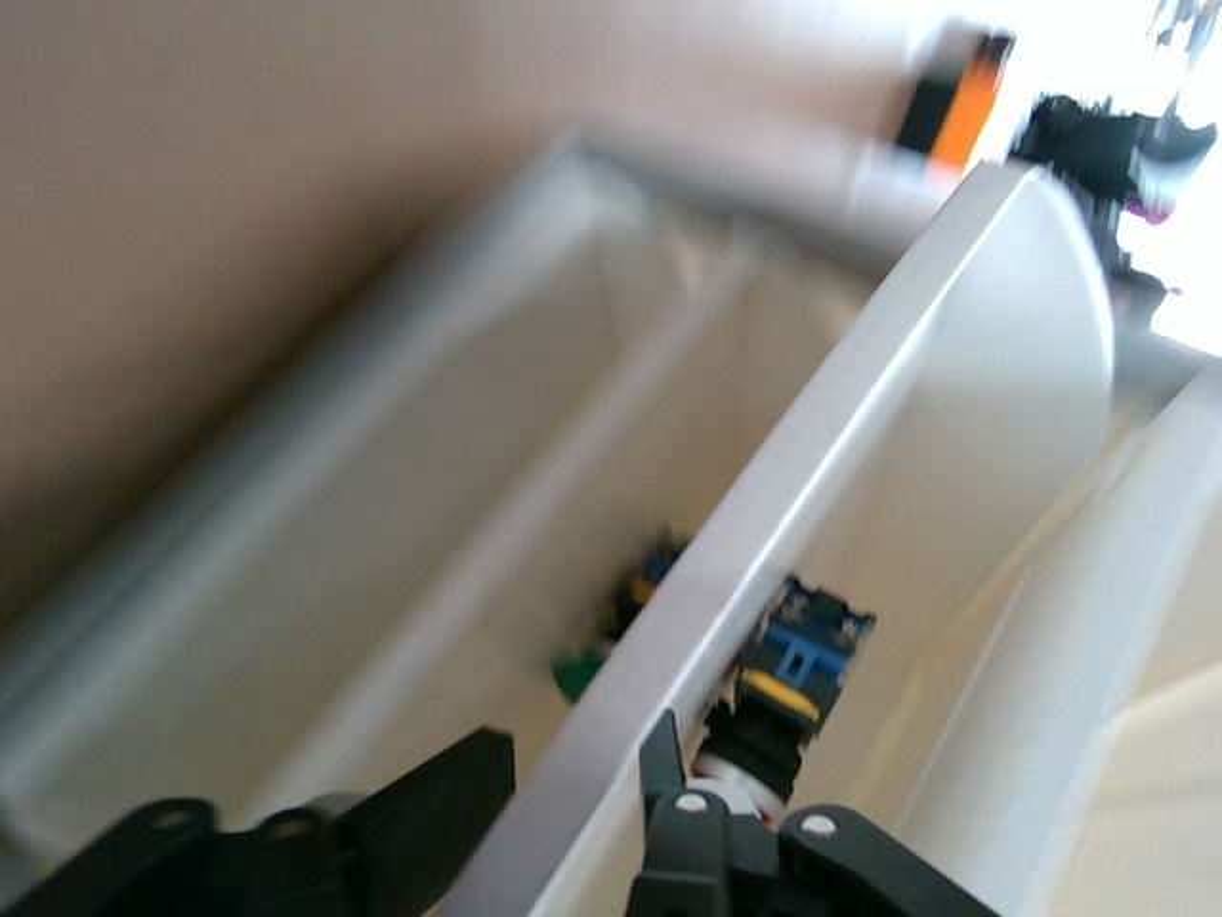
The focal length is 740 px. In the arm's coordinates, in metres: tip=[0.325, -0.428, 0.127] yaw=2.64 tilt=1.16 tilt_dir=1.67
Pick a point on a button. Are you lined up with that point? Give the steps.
Button: at (793, 660)
Going straight down, the gripper lands at: (201, 452)
Gap right in the picture ≈ 0.051 m
Gap up in the picture ≈ -0.008 m
Picture right, in the arm's axes = (cos(yaw), sin(yaw)) = (cos(2.64), sin(2.64)) = (-0.877, 0.481)
Picture up, in the arm's axes = (-sin(yaw), cos(yaw)) = (-0.481, -0.877)
Move = gap right × picture right + gap up × picture up = 0.051 × (-0.877, 0.481) + (-0.008) × (-0.481, -0.877) = (-0.041, 0.032) m
Goal = tip + move = (0.325, -0.428) + (-0.041, 0.032) = (0.284, -0.396) m
Length of the move = √((-0.041)² + 0.032²) = 0.052 m
Lined up (within 0.02 m)? 0.052 ≥ 0.02, so no
